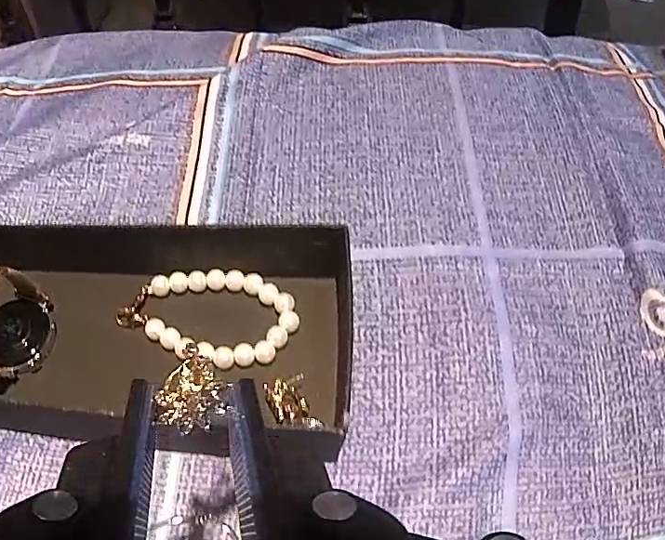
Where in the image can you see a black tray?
[339,318]

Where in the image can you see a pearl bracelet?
(228,313)

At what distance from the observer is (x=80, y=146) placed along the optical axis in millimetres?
333

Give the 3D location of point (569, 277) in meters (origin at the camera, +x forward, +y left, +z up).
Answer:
(0.288, -0.128, -0.005)

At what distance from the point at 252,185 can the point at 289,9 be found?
878 mm

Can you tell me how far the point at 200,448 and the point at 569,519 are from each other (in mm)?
166

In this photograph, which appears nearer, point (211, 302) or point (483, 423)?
point (483, 423)

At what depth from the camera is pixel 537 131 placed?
1.122ft

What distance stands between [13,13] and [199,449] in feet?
2.188

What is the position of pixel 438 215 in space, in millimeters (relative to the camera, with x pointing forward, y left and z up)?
(308, -58, 29)

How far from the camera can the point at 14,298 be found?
0.891 feet

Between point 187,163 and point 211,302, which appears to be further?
point 187,163

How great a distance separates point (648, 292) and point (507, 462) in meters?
0.123

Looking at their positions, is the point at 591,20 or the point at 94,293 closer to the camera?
the point at 94,293

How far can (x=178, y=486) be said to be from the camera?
22.8 centimetres

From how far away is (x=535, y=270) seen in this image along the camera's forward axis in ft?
0.952

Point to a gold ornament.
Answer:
(191, 388)

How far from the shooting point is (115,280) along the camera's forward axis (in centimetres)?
28.2

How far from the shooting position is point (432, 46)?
1.289 feet

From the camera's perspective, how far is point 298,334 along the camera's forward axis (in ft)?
0.883
